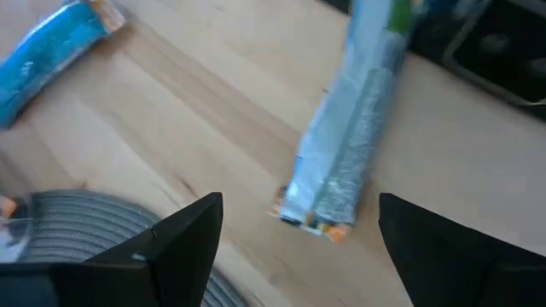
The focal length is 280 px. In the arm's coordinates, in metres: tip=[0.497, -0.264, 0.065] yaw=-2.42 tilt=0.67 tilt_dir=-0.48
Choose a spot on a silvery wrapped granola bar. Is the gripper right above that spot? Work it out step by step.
Silvery wrapped granola bar: at (341, 162)
Going straight down, the gripper lands at: (306, 207)
Gap right in the image ≈ 0.017 m
Gap up in the image ≈ 0.019 m
Image right, in the arm's axes = (cos(yaw), sin(yaw)) = (cos(-2.42), sin(-2.42)) = (-0.751, -0.661)
Image up, in the arm's axes = (-sin(yaw), cos(yaw)) = (0.661, -0.751)
Move = gap right × image right + gap up × image up = 0.017 × (-0.751, -0.661) + 0.019 × (0.661, -0.751) = (0.000, -0.026) m
Goal = tip + move = (0.497, -0.264) + (0.000, -0.026) = (0.497, -0.290) m
Length of the move = √(0.000² + (-0.026)²) = 0.026 m
Lined up (within 0.02 m)? 0.026 ≥ 0.02, so no
